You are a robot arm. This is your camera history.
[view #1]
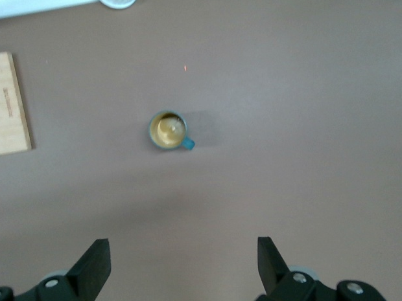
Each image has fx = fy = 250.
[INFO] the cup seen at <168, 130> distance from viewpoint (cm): 61
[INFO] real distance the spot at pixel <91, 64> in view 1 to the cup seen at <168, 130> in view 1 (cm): 25
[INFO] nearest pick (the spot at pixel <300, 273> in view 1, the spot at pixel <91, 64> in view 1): spot at pixel <300, 273> in view 1
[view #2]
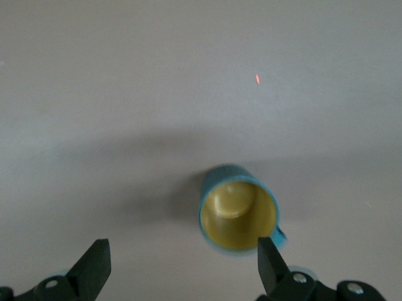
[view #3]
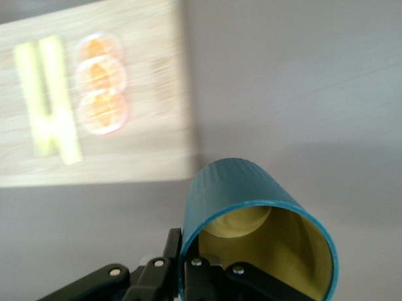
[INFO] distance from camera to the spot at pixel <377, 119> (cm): 28
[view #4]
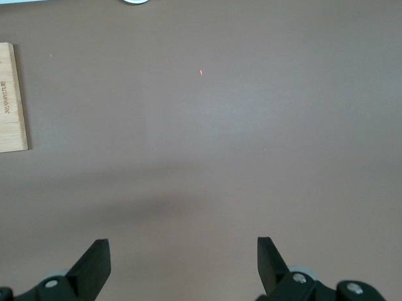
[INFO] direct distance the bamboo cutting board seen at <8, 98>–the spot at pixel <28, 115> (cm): 5
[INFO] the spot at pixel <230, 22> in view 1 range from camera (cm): 60
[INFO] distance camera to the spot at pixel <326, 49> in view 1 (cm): 61
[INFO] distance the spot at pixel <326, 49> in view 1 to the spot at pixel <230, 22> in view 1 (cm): 24
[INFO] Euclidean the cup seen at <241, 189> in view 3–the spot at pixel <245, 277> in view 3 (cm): 5
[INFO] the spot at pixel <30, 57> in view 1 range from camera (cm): 61
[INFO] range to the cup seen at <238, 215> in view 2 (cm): 34
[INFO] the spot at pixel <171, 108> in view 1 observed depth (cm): 62
